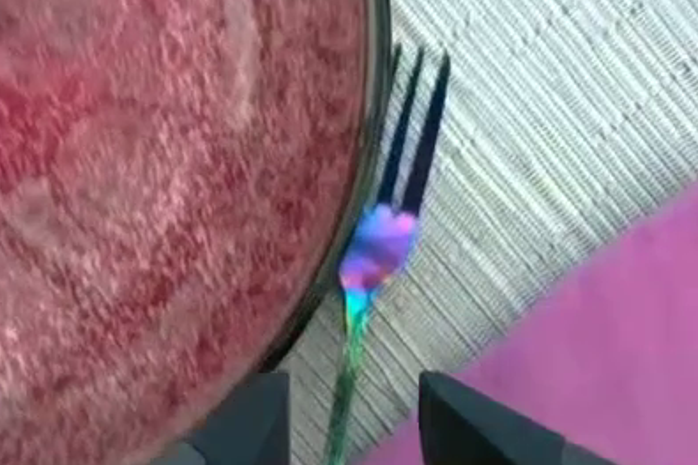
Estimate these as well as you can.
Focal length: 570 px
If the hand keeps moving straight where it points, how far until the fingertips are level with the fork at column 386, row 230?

about 50 millimeters

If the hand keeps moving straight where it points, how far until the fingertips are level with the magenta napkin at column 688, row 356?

about 45 millimeters

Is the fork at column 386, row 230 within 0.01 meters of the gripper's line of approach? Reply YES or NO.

NO

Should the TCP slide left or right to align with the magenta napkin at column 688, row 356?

right

